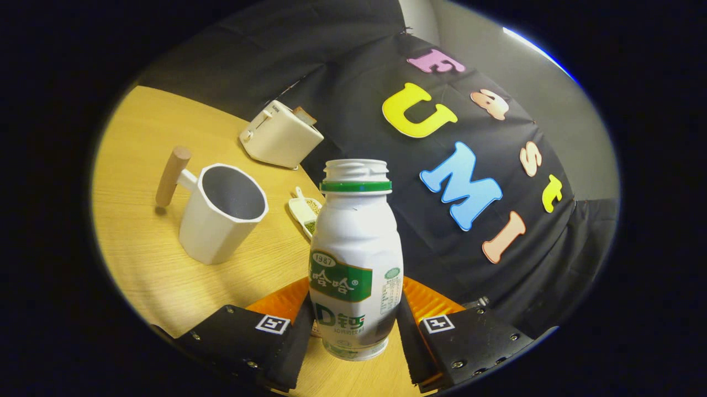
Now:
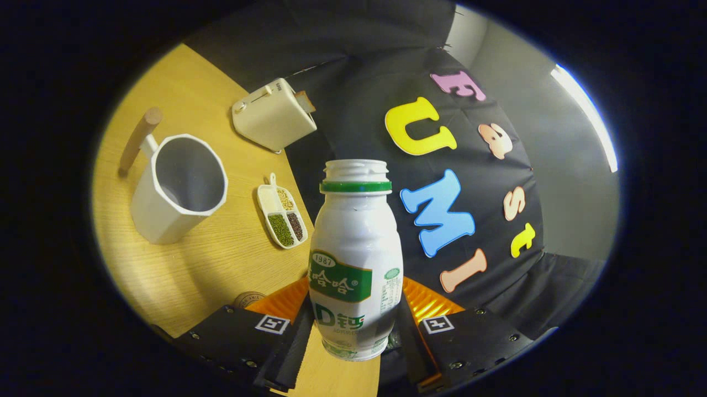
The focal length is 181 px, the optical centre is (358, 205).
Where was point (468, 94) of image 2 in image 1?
[448, 68]
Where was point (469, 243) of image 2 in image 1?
[501, 207]
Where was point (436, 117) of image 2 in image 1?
[428, 97]
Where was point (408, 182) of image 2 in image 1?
[424, 163]
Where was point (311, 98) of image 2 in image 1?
[309, 111]
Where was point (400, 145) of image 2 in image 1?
[405, 132]
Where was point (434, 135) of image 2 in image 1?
[433, 114]
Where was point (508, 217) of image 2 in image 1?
[530, 173]
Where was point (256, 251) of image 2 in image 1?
[304, 255]
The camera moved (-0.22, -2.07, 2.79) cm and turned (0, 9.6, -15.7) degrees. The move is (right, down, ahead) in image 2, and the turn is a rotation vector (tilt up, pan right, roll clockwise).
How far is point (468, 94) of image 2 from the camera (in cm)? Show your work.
Same point in image 1: (448, 68)
Lens distortion: too large to triangulate
Estimated depth: about 75.3 cm
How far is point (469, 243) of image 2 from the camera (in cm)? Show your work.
Same point in image 1: (501, 207)
Lens distortion: too large to triangulate
Estimated depth: about 71.7 cm
